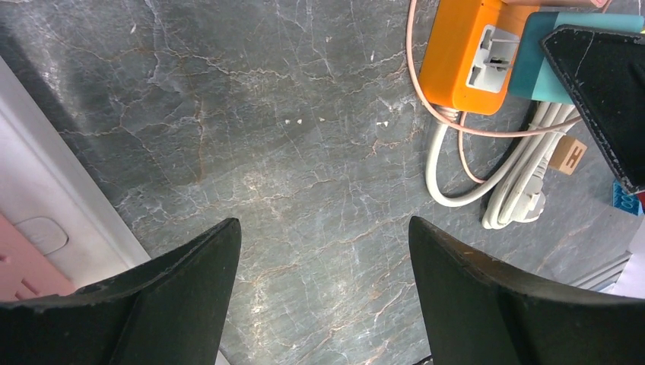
Depth to point (x=30, y=104), please. Tell me briefly. About 11.7cm from the camera.
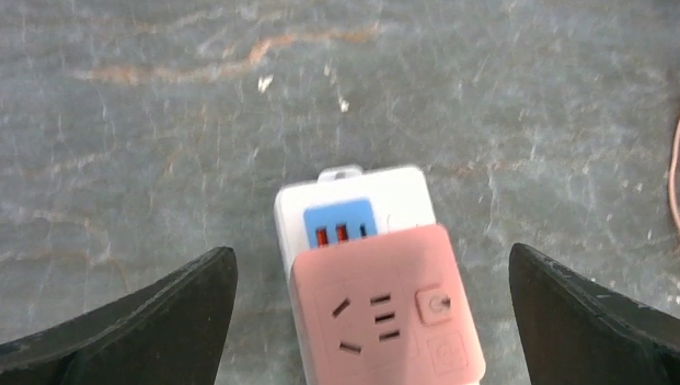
Depth to point (x=123, y=123), please. Tell me briefly. About 26.5cm from the camera.
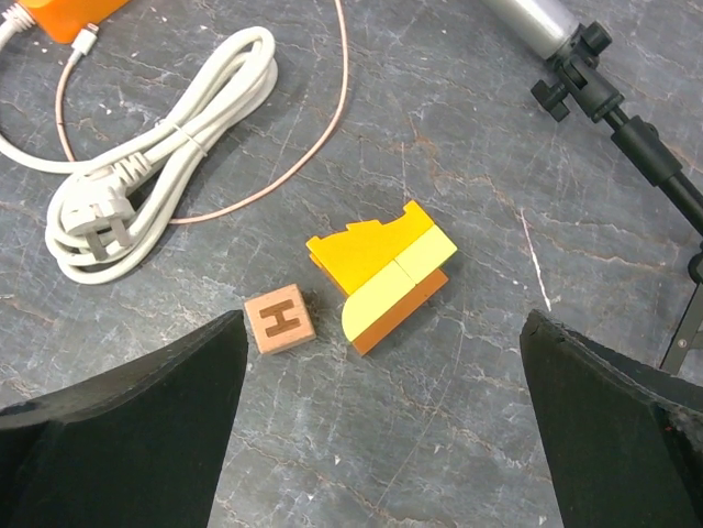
Depth to point (x=268, y=98), please. Tell me briefly. About 31.8cm from the camera.
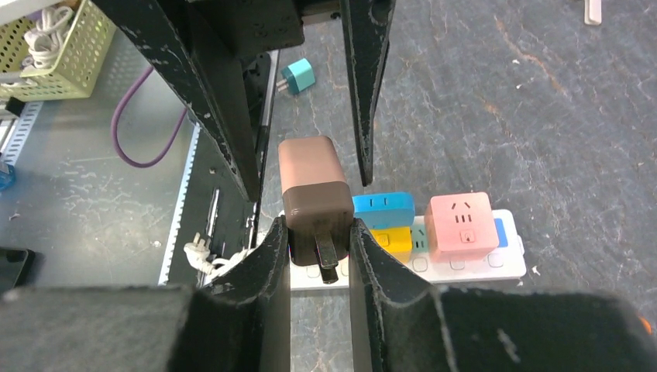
Depth to point (x=75, y=273), please. Tell me briefly. About 48.6cm from the camera.
